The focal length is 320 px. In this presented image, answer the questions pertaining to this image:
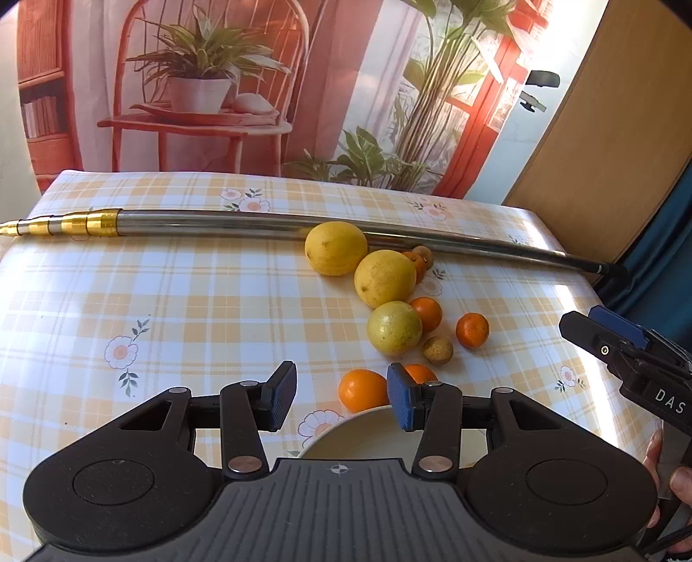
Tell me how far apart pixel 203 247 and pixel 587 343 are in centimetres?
34.2

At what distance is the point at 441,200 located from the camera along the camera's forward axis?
0.522 m

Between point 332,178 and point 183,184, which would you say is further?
point 332,178

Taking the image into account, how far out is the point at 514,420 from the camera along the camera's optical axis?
72mm

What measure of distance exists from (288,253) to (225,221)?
0.075 metres

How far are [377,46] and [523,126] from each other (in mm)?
669

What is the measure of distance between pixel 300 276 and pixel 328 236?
53 millimetres

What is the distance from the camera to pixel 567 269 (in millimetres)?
488

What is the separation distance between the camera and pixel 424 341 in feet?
1.008

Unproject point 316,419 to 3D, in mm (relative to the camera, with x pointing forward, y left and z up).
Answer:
(234, 18, -97)

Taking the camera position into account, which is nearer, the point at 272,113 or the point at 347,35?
the point at 347,35

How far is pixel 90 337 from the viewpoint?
0.707ft

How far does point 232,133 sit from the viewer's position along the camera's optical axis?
631mm

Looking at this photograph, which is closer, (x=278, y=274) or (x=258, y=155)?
(x=278, y=274)

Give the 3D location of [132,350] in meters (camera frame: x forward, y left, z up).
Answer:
(0.223, 0.170, -0.049)

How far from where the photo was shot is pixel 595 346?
150 millimetres

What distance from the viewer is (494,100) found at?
0.608 metres

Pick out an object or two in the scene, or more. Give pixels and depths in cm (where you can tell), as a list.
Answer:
- checked tablecloth (173, 303): 26.3 cm
- cream bowl (359, 435): 21.6 cm
- long metal telescopic pole (268, 223): 32.7 cm
- wooden panel (614, 130)
